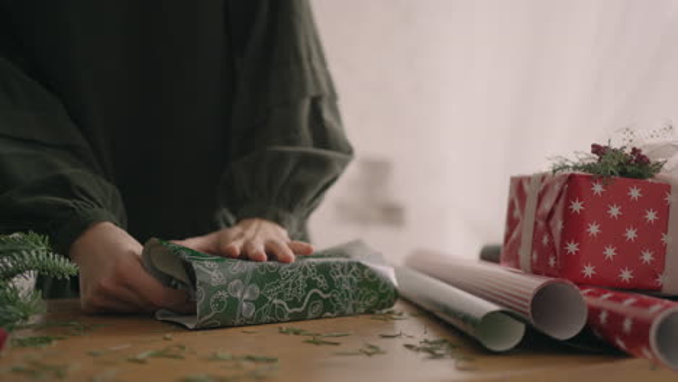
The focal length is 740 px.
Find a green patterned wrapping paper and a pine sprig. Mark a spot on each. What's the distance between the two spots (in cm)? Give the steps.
Green patterned wrapping paper: pixel (273, 285), depth ~ 79.0 cm
Pine sprig: pixel (613, 164), depth ~ 81.1 cm
Gap in the image plane ~ 39.4 cm
Depth gap = 81.1 - 79.0 = 2.1 cm
Straight-line distance = sqrt(gap in the image plane**2 + depth gap**2) = sqrt(39.4**2 + 2.1**2) = 39.5 cm
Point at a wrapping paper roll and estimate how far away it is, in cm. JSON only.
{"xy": [512, 291], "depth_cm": 76.1}
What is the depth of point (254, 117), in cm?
113.0
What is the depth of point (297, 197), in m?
1.036
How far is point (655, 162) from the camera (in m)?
0.831
